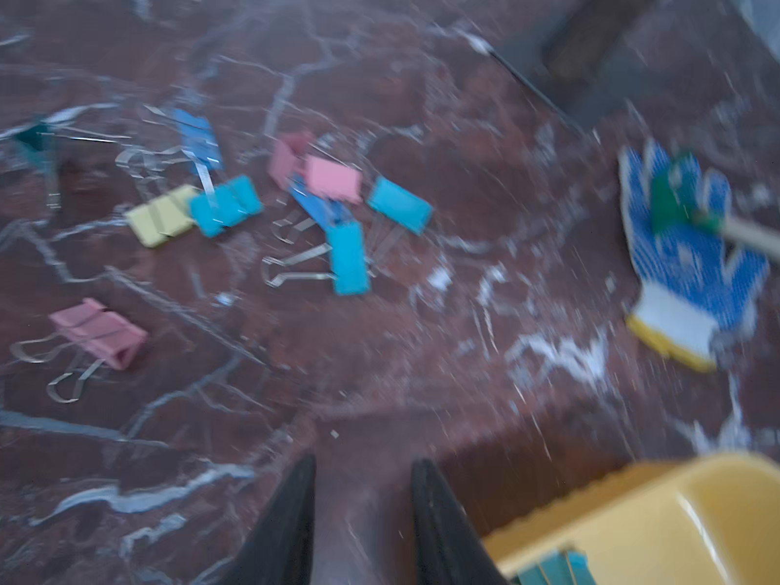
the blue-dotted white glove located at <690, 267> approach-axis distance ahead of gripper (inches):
8
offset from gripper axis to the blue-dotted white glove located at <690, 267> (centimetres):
right 30, down 3
